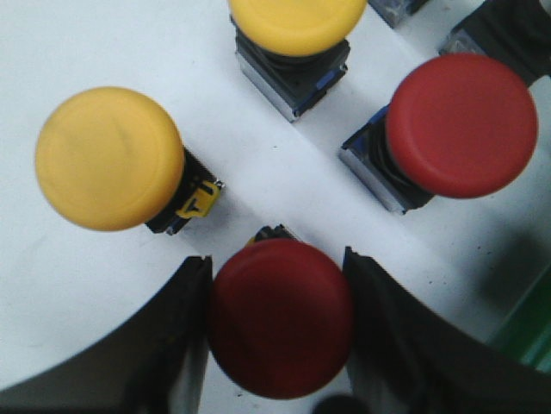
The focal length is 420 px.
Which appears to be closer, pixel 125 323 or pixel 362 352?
pixel 125 323

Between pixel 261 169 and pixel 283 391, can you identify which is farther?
pixel 261 169

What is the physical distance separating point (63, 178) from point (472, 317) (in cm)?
16.3

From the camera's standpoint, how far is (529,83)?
0.514 ft

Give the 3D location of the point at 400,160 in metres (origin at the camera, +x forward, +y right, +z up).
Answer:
(0.111, 0.033, 0.007)

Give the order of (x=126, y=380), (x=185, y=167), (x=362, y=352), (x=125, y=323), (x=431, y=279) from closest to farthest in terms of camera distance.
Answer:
(x=126, y=380) < (x=125, y=323) < (x=362, y=352) < (x=185, y=167) < (x=431, y=279)

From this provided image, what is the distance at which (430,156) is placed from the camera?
108 mm

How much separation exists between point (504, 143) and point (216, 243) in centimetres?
11.6

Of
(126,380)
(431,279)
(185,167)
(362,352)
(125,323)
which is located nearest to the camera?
(126,380)

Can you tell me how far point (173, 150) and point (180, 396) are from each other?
2.26 inches

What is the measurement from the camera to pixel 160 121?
110 mm

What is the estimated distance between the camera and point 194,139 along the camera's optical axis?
18.4 cm

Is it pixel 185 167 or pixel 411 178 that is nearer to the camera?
pixel 411 178

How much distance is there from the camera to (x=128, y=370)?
6.6 cm

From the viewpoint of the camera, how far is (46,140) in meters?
0.109

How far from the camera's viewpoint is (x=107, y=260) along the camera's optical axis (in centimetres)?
18.0

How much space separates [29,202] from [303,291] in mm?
139

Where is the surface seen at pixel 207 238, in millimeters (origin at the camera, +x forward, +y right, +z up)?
(181, -30, -22)

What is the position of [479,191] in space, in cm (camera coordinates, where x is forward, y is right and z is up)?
(10.9, 5.2, -0.1)

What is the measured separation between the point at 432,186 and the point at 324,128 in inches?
3.22

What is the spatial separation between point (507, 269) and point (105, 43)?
0.199 meters

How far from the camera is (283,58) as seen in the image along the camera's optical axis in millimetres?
131

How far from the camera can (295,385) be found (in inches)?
3.93
